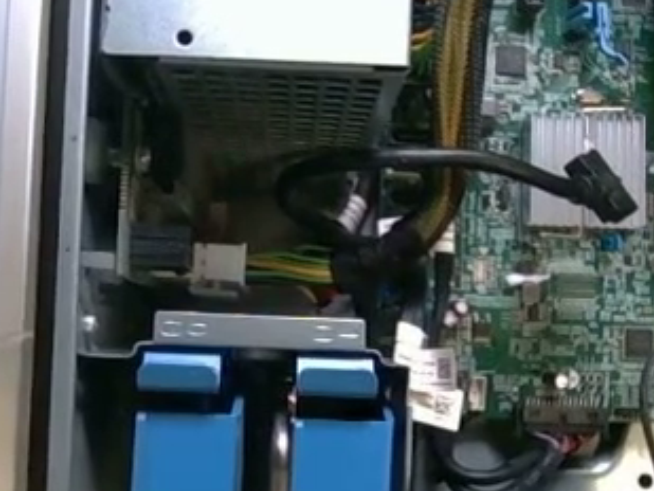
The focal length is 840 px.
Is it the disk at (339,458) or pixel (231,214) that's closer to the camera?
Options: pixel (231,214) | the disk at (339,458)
the disk at (339,458)

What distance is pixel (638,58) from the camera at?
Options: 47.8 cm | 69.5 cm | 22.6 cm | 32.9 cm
32.9 cm

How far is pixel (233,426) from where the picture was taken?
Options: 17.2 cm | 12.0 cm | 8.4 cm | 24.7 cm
17.2 cm

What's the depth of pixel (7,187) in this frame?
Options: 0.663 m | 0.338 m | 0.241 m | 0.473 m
0.338 m

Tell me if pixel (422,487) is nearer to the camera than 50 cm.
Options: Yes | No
Yes

